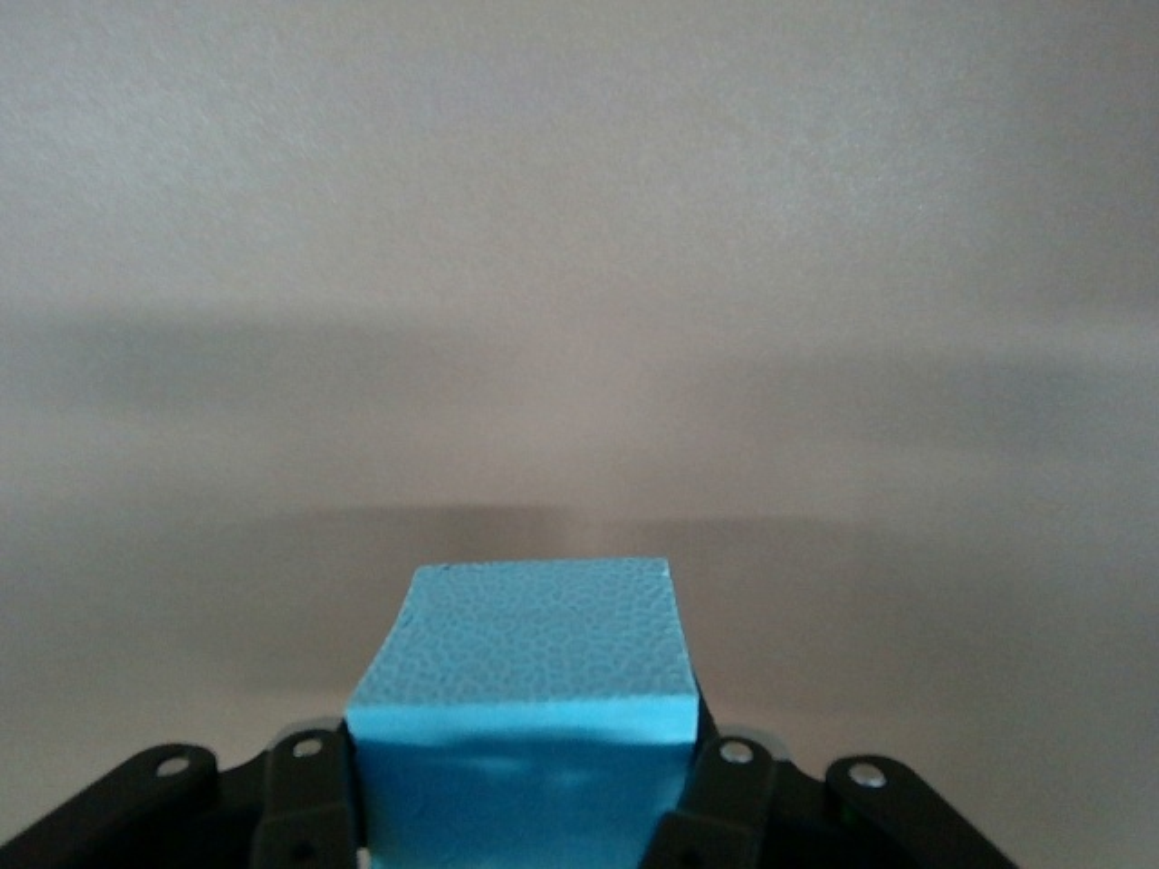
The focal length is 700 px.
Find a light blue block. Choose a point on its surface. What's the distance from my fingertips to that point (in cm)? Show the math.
Where the fingertips would meet: pixel (541, 707), depth ~ 16.4 cm
Light blue block: pixel (520, 714), depth ~ 11.1 cm
Ahead = object depth - fingertip depth = 11.1 - 16.4 = -5.3 cm
Right of the fingertips ~ 0.0 cm
Down from the fingertips ~ -1.9 cm
Total distance = sqrt(ahead**2 + right**2 + down**2) = sqrt((-5.3)**2 + 0.0**2 + (-1.9)**2) = 5.6 cm
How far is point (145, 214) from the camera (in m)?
0.213
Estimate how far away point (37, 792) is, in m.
0.268
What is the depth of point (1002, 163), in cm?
21.0
